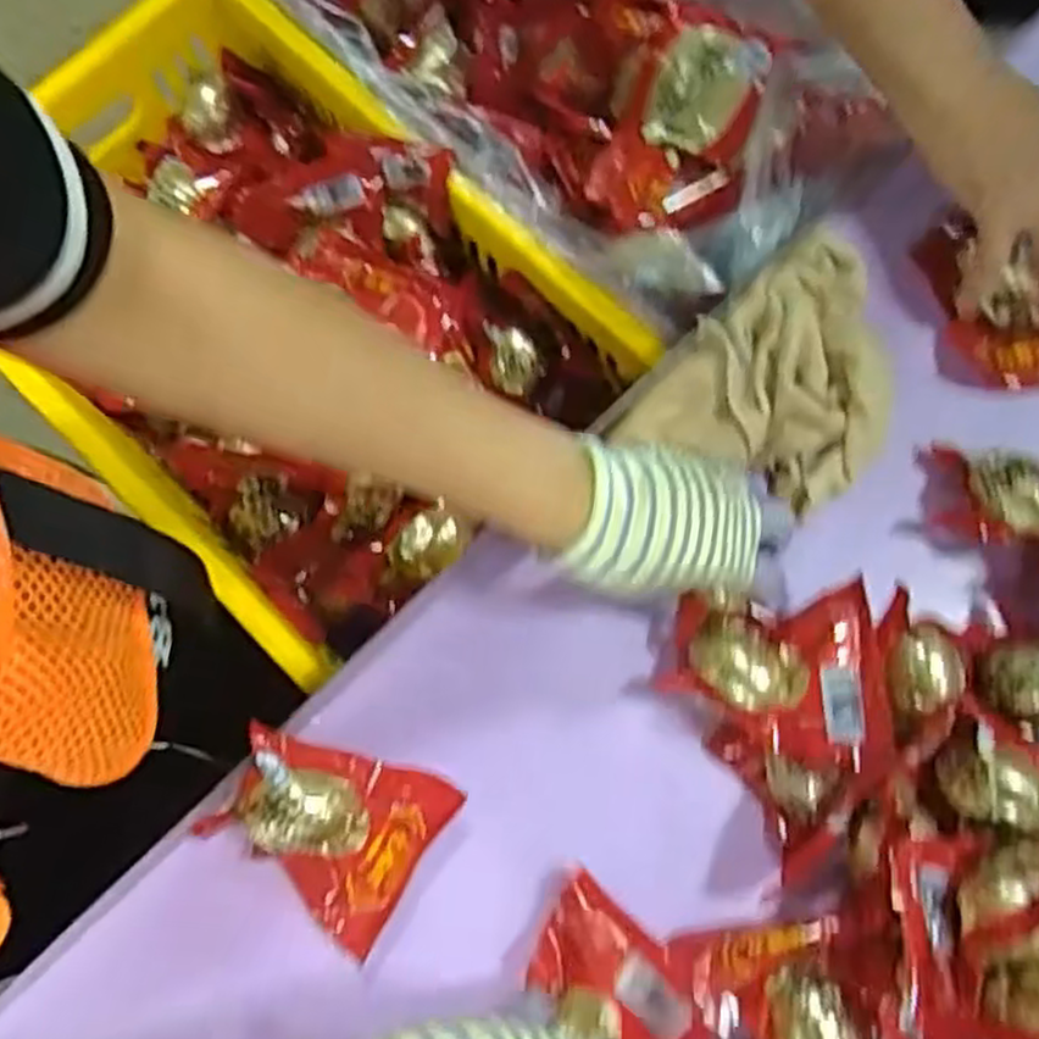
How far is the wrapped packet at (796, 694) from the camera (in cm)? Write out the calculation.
Edges: (655, 678), (886, 678)
True size ≈ 12.1 cm
Apparent size = 886 - 655 = 231 px
Focal length ≈ 930 px
Depth = focal length · true size / apparent size = 930 · 12.1 / 231 = 48.7 cm
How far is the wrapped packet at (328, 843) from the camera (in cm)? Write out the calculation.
Edges: (251, 728), (432, 843)
True size ≈ 10.9 cm
Apparent size = √((432 - 251)² + (843 - 728)²) = 214 px
Depth = focal length · true size / apparent size = 930 · 10.9 / 214 = 47.4 cm
